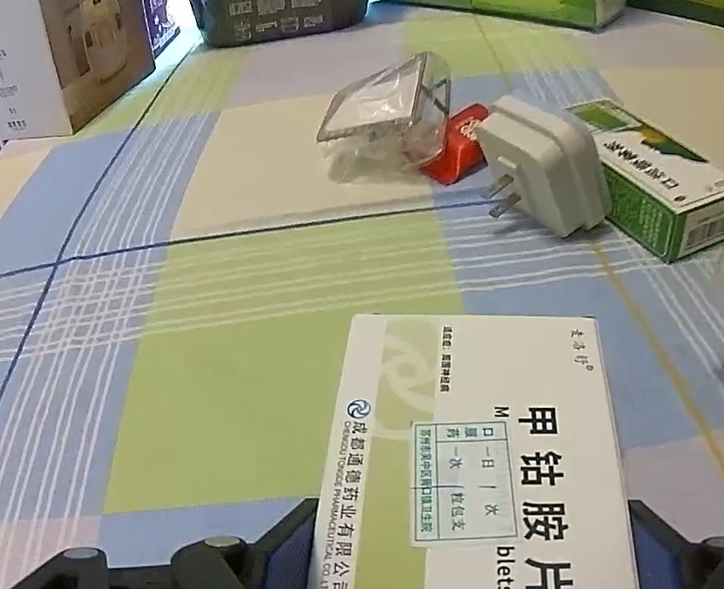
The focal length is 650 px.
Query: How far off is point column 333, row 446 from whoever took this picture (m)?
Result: 0.149 m
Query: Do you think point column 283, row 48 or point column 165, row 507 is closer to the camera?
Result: point column 165, row 507
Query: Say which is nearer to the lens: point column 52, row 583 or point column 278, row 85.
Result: point column 52, row 583
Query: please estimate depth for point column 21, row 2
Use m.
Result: 0.420 m
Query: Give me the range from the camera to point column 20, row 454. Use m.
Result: 0.242 m
